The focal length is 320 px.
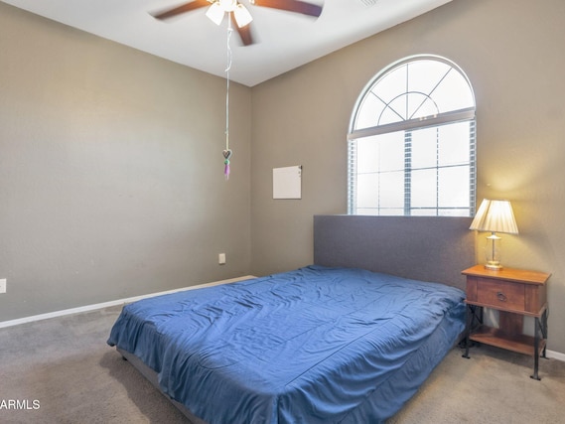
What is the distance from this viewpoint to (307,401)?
1.18 meters

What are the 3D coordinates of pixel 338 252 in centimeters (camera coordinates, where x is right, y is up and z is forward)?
(59, -43, 339)

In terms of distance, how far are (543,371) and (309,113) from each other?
10.2ft

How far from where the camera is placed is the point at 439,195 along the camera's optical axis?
2.86 meters

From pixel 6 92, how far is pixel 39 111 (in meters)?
0.25

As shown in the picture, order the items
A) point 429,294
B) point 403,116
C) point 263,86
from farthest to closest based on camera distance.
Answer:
point 263,86
point 403,116
point 429,294

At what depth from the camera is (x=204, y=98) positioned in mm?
4054

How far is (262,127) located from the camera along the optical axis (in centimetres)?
437

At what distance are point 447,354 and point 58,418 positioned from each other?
93.9 inches

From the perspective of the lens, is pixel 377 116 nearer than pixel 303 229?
Yes

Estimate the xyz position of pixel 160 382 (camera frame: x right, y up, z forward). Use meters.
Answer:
(-0.60, -0.84, 1.59)

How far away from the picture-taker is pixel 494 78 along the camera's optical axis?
2.47 meters

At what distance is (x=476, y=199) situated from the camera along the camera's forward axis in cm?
257

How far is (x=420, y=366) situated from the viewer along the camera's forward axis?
1779mm

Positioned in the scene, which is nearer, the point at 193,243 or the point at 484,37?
the point at 484,37

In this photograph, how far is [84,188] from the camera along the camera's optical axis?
10.5ft

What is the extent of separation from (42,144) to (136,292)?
5.63 ft

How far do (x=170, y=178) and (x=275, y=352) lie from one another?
2.87 meters

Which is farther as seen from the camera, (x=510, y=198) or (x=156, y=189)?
(x=156, y=189)

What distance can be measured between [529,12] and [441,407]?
272 cm

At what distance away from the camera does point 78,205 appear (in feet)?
10.4

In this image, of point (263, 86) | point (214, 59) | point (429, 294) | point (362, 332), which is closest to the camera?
point (362, 332)

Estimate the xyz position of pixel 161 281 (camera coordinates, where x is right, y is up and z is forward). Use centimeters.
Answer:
(-140, -80, 372)
